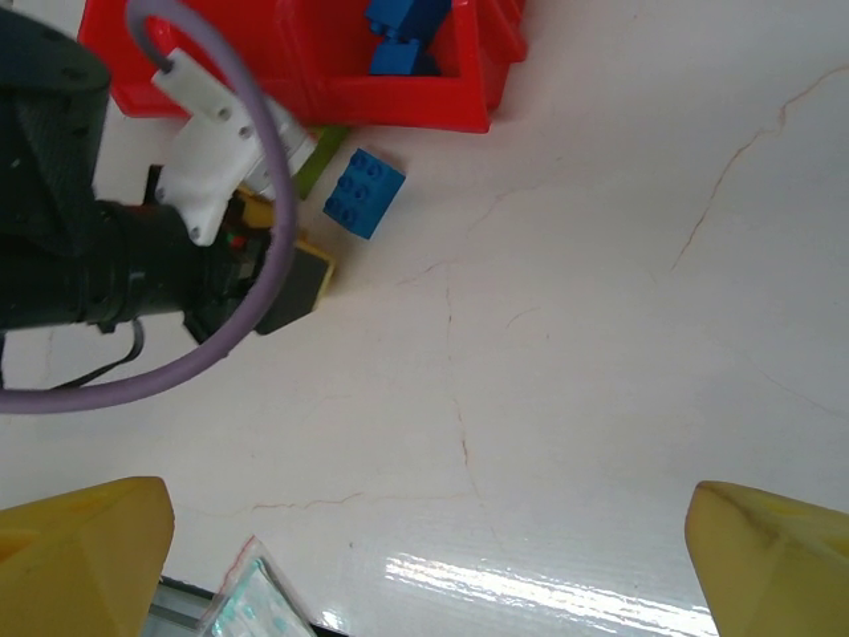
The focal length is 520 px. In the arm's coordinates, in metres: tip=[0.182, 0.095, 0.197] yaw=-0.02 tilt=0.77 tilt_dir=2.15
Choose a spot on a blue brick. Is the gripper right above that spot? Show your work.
Blue brick: at (422, 23)
Going straight down, the gripper lands at: (610, 438)
Gap right in the image: about -0.094 m
Gap up in the image: about 0.244 m
Image right, in the arm's axes = (cos(yaw), sin(yaw)) = (cos(-0.02), sin(-0.02)) = (1.000, -0.020)
Image up, in the arm's axes = (-sin(yaw), cos(yaw)) = (0.020, 1.000)
Move = gap right * image right + gap up * image up = -0.094 * (1.000, -0.020) + 0.244 * (0.020, 1.000) = (-0.089, 0.246) m
Target = tip + move = (0.182, 0.095) + (-0.089, 0.246) = (0.093, 0.341) m
Distance to move = sqrt((-0.089)^2 + 0.246^2) = 0.262 m
Lined up (within 0.02 m)? 0.262 >= 0.02, so no
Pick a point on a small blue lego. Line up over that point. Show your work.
Small blue lego: at (369, 182)
Going straight down, the gripper lands at: (610, 438)
Gap right in the image: about -0.135 m
Gap up in the image: about 0.152 m
Image right, in the arm's axes = (cos(yaw), sin(yaw)) = (cos(-0.02), sin(-0.02)) = (1.000, -0.020)
Image up, in the arm's axes = (-sin(yaw), cos(yaw)) = (0.020, 1.000)
Move = gap right * image right + gap up * image up = -0.135 * (1.000, -0.020) + 0.152 * (0.020, 1.000) = (-0.132, 0.155) m
Target = tip + move = (0.182, 0.095) + (-0.132, 0.155) = (0.050, 0.250) m
Distance to move = sqrt((-0.132)^2 + 0.155^2) = 0.204 m
Lined up before the move (within 0.02 m)? 0.204 >= 0.02, so no
